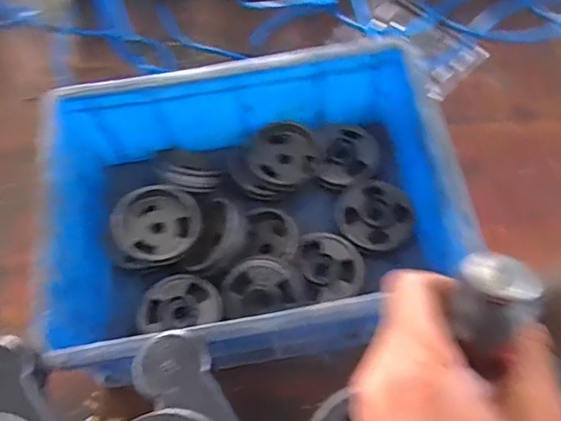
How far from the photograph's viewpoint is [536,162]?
25.48 inches

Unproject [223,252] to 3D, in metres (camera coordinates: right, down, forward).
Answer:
(-0.060, 0.045, 0.564)

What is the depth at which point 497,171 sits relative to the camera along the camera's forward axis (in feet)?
2.097

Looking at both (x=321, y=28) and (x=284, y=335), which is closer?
(x=284, y=335)

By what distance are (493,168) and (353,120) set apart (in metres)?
0.185

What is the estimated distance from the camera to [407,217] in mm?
601

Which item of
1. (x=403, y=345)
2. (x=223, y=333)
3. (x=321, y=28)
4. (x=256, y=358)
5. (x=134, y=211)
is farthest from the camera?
(x=321, y=28)

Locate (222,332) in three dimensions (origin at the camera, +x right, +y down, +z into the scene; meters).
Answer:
(-0.046, 0.097, 0.420)

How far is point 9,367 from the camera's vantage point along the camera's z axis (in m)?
0.406

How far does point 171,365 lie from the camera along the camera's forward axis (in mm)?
393

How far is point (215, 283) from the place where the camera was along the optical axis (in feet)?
1.929

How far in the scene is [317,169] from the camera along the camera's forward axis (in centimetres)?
64.2

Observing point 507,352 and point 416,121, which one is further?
point 416,121

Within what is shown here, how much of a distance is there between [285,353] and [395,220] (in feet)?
0.641

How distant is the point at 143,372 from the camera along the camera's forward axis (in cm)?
39.5

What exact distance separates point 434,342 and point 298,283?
35.3 centimetres

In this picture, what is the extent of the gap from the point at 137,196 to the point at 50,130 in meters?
0.112

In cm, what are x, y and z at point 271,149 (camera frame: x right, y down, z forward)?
(-1.0, -7.6, 64.4)

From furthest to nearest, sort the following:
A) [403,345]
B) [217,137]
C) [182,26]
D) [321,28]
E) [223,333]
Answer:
1. [182,26]
2. [321,28]
3. [217,137]
4. [223,333]
5. [403,345]

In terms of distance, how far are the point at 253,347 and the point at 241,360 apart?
18 mm

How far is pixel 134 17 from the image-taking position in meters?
0.808

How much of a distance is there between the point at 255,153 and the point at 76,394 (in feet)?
1.270

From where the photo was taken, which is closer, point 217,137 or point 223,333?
point 223,333
